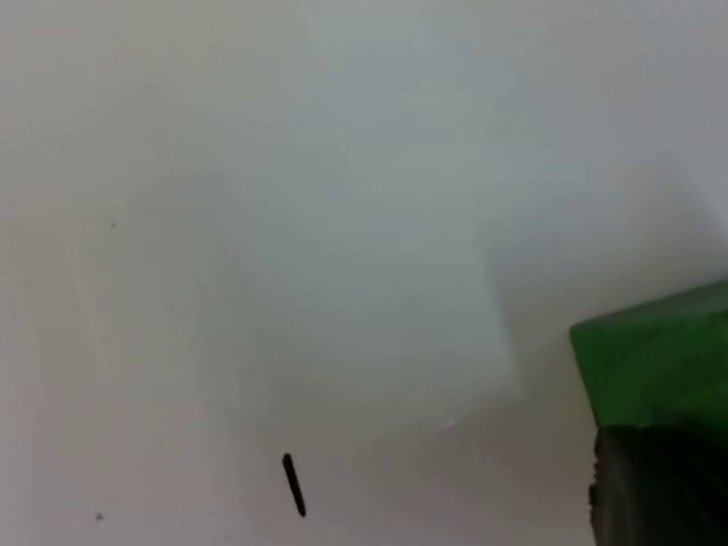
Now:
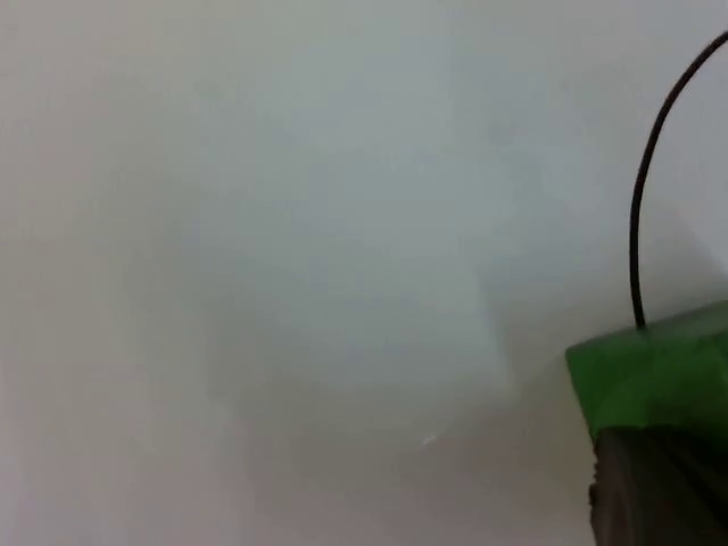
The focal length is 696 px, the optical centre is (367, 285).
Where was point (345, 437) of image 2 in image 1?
[544, 371]
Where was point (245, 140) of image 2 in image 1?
[457, 84]
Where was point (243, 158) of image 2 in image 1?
[455, 101]
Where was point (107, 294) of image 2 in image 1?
[331, 220]
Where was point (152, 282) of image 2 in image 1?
[372, 212]
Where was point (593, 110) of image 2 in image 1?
out of view
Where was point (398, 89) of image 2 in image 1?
[600, 44]
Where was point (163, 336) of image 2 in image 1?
[380, 263]
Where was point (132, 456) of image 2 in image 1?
[352, 372]
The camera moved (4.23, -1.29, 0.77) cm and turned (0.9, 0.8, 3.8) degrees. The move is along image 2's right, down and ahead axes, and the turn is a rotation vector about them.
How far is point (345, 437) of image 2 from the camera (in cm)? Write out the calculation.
Same point in image 1: (544, 371)
Lens distortion: small
Corrected for the turn = (544, 371) rotated by (-0.9, -0.8, -3.8) degrees = (540, 370)
Parallax in x = 540 - 345 = 195 px
Pixels from centre = 540 - 367 = 173 px
Depth = (focal length * move right - pixels from centre * move ahead) / parallax = (696 * 4.23 - 173 * 0.77) / 195 = (2944.08 - 133.21) / 195 = 2810.87 / 195 = 14.4 cm
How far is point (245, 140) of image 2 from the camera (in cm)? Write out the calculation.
Same point in image 1: (457, 84)
Lens distortion: small
Corrected for the turn = (457, 84) rotated by (-0.9, -0.8, -3.8) degrees = (434, 91)
Parallax in x = 434 - 245 = 189 px
Pixels from centre = 434 - 367 = 67 px
Depth = (focal length * move right - pixels from centre * move ahead) / parallax = (696 * 4.23 - 67 * 0.77) / 189 = (2944.08 - 51.59) / 189 = 2892.49 / 189 = 15.3 cm
